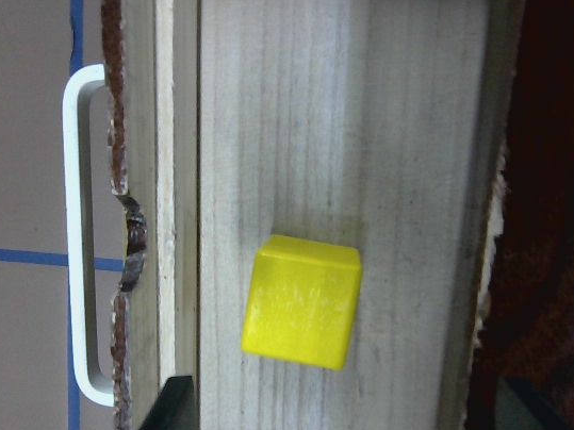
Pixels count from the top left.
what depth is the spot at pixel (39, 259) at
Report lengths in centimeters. 40
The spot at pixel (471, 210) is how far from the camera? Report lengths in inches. 10
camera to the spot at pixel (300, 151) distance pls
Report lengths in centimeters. 26
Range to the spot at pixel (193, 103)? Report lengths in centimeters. 25
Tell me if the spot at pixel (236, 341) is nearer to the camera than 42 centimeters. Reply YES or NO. YES
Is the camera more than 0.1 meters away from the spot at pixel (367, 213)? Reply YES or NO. YES
